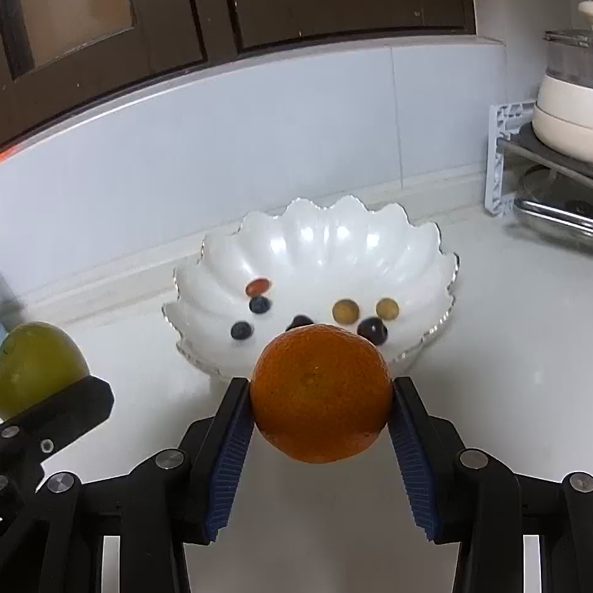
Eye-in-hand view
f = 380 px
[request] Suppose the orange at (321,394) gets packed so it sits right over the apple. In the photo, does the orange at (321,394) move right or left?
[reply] Left.
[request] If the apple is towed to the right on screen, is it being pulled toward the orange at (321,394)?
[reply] Yes.
